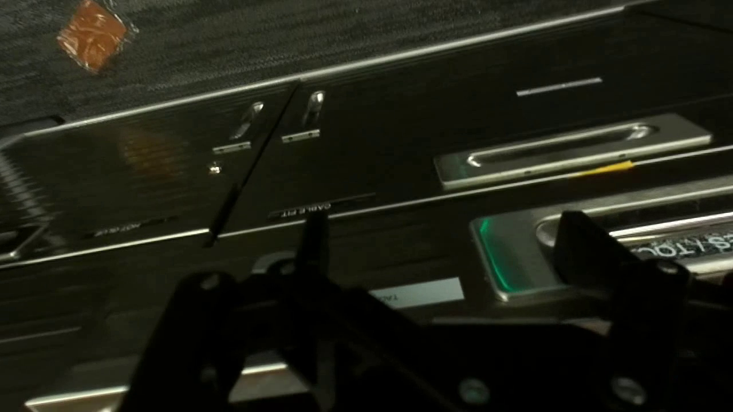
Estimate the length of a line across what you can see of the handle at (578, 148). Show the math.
Physical size ≈ 18.9 cm
Opposite edges: (438, 174), (701, 127)
Size in pixels = √((701 − 438)² + (174 − 127)²) = 267 px
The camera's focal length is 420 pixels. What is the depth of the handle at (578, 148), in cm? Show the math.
Distance = focal length × physical size ÷ size in pixels = 420 × 18.9 ÷ 267 = 29.7 cm
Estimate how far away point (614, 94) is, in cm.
38.7
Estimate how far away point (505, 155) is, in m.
0.329
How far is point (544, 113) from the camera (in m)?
0.384
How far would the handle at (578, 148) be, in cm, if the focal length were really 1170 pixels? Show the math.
Distance = focal length × physical size ÷ size in pixels = 1170 × 18.9 ÷ 267 = 82.8 cm
